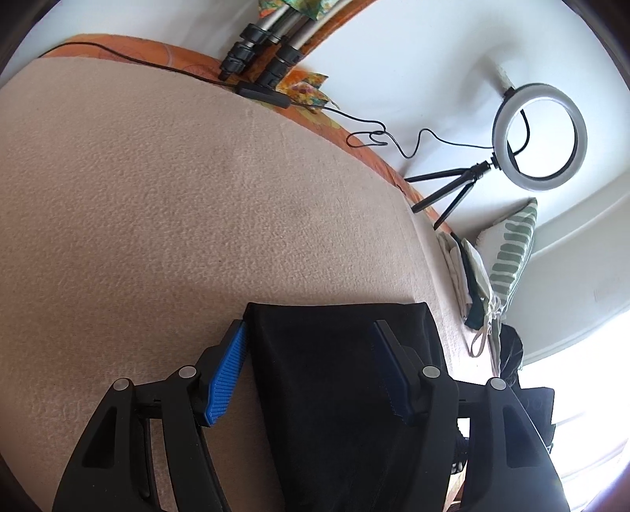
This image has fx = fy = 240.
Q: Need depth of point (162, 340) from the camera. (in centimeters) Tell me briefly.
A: Depth: 9.5 centimetres.
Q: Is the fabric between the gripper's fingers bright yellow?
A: No, the fabric between the gripper's fingers is black.
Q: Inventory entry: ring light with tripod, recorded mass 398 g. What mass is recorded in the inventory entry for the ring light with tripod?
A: The recorded mass is 398 g.
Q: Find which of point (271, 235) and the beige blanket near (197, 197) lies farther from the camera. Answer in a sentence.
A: Point (271, 235) is further.
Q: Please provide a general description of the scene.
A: A dark gripper with blue pads is positioned over a piece of black fabric on a broad beige, textured surface. Beyond it, a ring light stands on a small black tripod with a cable running along the far edge. Folded fabrics and a striped cushion-like item lie to the right, near a bright area.
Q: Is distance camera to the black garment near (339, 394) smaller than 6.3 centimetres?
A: No
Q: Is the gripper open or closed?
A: It is open.
